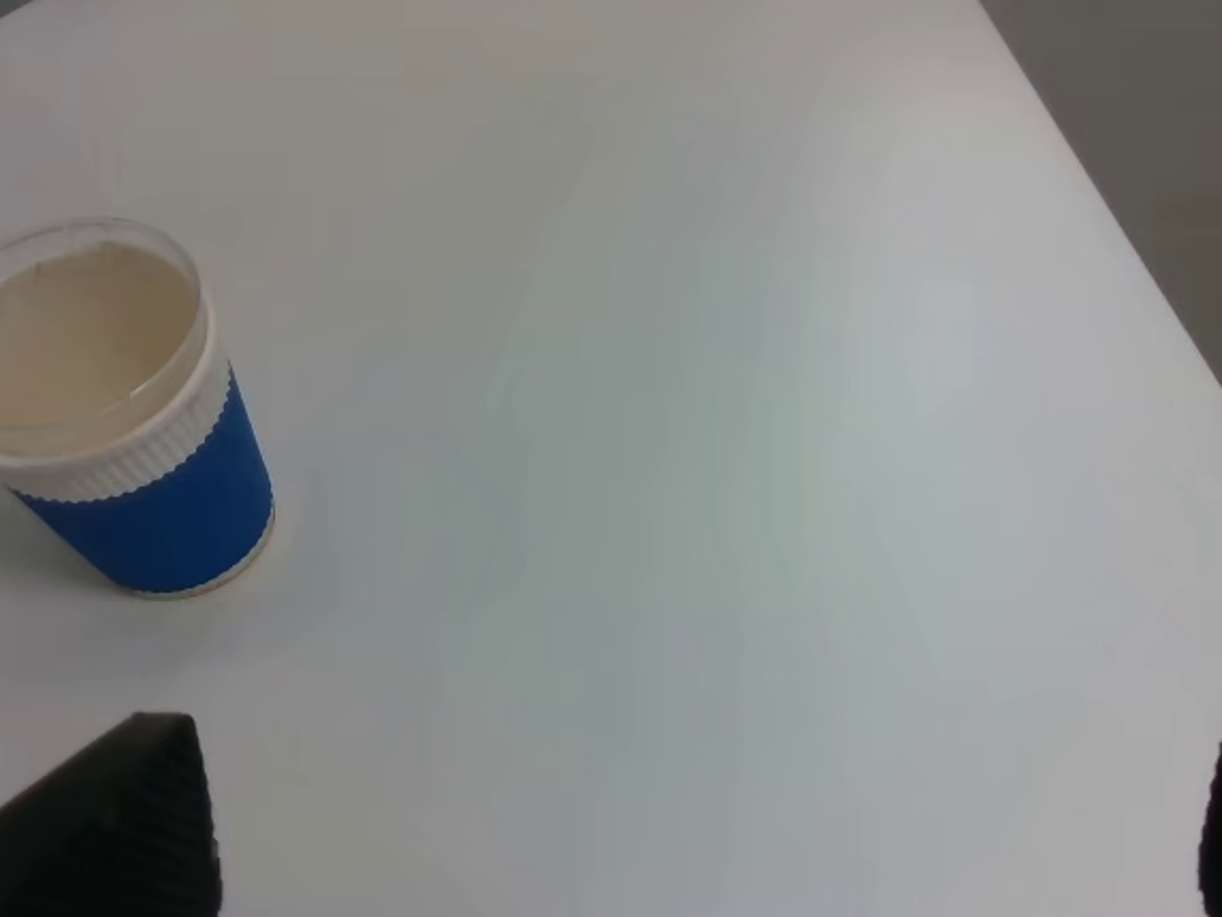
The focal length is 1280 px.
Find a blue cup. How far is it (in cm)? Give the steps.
Position in the image: (148, 472)
Opposite edges: (48, 229), (170, 595)
Size in the image = sqrt((170 - 48)^2 + (595 - 229)^2) = 386 px
Physical size ≈ 11.3 cm
Distance from the camera = focal length * physical size / size in the image = 1280 * 11.3 / 386 = 37.5 cm
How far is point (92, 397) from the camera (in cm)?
36.4
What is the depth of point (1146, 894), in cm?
34.5
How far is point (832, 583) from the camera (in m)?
0.406
